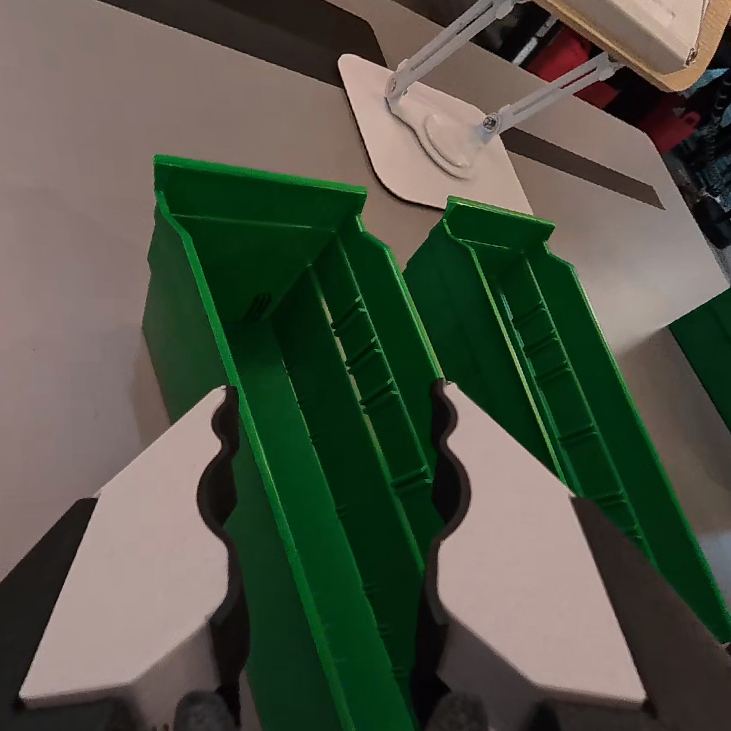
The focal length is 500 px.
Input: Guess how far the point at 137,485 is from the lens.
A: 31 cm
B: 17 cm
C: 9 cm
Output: C: 9 cm
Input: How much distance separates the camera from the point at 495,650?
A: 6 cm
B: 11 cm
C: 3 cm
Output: A: 6 cm
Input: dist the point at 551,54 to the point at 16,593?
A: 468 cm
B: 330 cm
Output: B: 330 cm
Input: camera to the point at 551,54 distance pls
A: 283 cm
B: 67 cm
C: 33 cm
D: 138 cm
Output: A: 283 cm
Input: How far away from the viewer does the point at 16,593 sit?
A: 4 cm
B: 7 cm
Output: B: 7 cm
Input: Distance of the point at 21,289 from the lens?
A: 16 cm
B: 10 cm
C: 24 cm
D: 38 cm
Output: C: 24 cm
